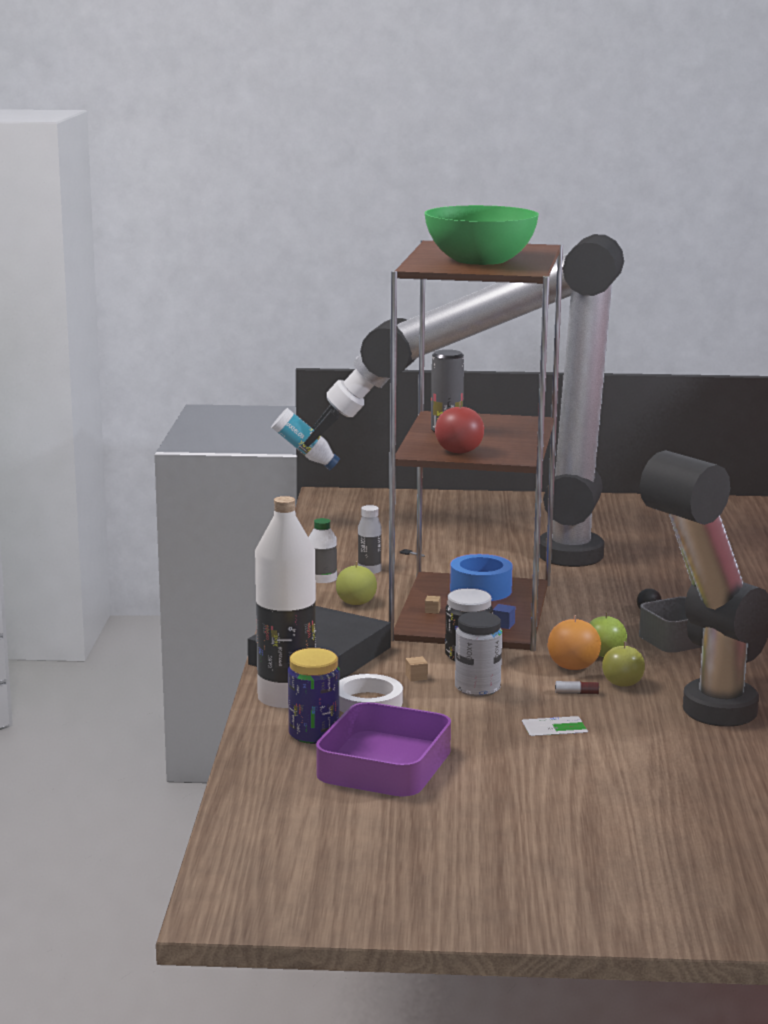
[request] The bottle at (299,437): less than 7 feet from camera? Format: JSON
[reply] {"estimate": false}
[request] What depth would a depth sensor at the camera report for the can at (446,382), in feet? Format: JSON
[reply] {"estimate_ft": 9.2}
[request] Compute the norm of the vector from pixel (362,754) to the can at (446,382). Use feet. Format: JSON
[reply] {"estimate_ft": 2.3}
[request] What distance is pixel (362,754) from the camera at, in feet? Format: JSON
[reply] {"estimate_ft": 7.9}
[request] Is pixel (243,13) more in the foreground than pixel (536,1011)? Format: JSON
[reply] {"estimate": false}
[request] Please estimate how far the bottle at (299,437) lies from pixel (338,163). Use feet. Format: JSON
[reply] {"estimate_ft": 5.8}
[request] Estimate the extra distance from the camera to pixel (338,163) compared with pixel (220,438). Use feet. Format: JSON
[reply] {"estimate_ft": 2.6}
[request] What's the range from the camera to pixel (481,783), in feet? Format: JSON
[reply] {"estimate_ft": 7.6}
